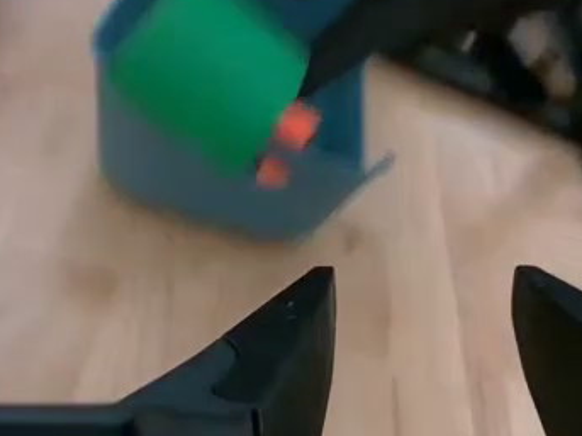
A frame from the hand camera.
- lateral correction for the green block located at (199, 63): Left
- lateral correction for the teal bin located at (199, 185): Left
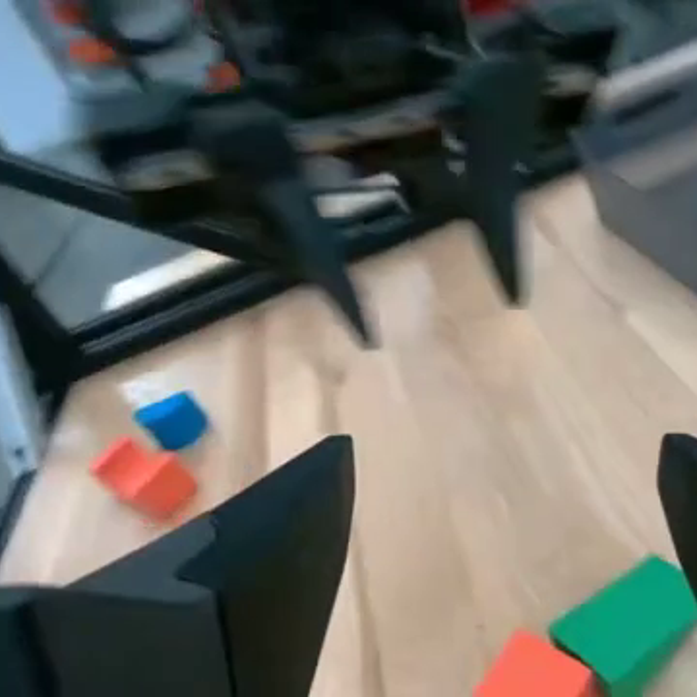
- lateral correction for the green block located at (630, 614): Right
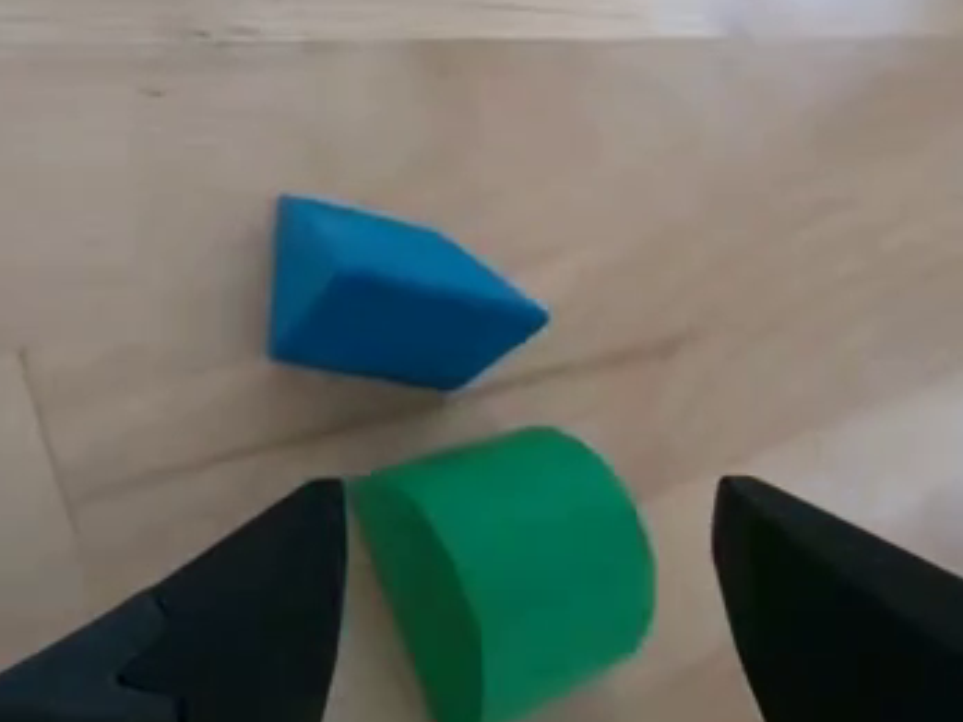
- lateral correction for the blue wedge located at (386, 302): Left
